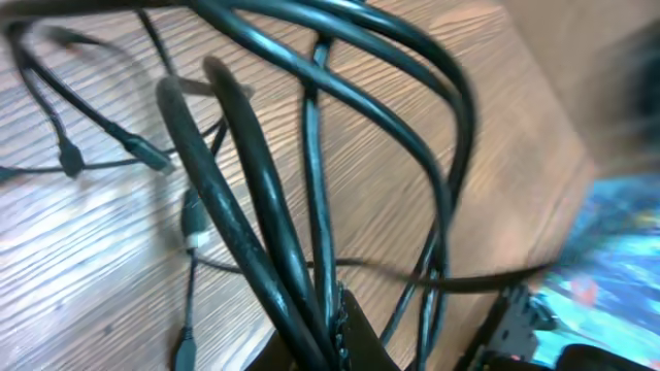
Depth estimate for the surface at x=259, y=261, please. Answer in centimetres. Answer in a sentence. The surface at x=259, y=261 appears at a camera distance of 6.7 centimetres.
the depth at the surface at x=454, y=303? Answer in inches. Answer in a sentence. Relative to the camera, the surface at x=454, y=303 sits at a depth of 16.2 inches.
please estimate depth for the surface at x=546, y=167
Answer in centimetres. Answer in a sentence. Relative to the camera, the surface at x=546, y=167 sits at a depth of 58.8 centimetres.
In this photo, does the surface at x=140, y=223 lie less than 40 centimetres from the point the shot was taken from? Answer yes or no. yes
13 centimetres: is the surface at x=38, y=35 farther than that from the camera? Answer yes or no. yes
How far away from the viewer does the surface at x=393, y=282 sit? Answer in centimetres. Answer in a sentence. In camera coordinates, the surface at x=393, y=282 has a depth of 37.3 centimetres.
